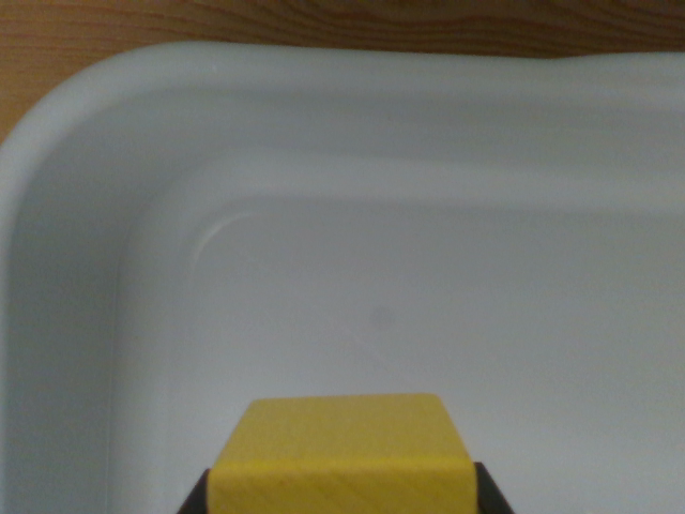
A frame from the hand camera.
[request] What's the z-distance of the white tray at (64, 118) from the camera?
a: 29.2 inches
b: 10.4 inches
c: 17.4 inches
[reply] b
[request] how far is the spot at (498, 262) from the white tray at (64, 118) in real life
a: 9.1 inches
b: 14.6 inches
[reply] a
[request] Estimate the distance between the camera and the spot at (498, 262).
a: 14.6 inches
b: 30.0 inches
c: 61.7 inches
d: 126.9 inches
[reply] a
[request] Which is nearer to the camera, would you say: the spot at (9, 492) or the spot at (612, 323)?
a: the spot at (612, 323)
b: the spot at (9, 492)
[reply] b
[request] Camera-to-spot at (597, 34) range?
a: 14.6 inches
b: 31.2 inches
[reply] a
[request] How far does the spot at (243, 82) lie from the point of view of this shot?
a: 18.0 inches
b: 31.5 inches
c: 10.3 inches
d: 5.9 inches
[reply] c
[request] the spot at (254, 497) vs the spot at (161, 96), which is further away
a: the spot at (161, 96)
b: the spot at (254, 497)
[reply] a
